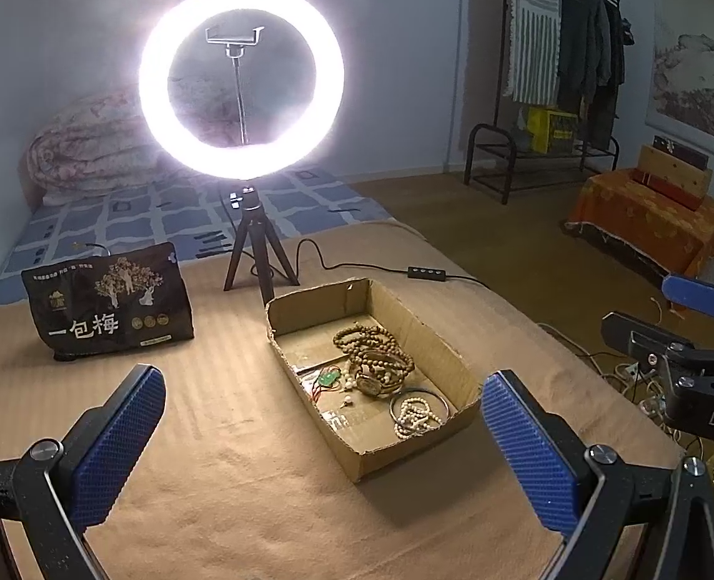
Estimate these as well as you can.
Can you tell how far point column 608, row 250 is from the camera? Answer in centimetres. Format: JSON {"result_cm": 153}
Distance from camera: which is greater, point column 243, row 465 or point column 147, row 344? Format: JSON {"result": "point column 147, row 344"}
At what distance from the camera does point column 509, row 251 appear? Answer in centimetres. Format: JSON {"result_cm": 149}
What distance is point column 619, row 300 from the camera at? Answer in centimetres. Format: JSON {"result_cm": 122}
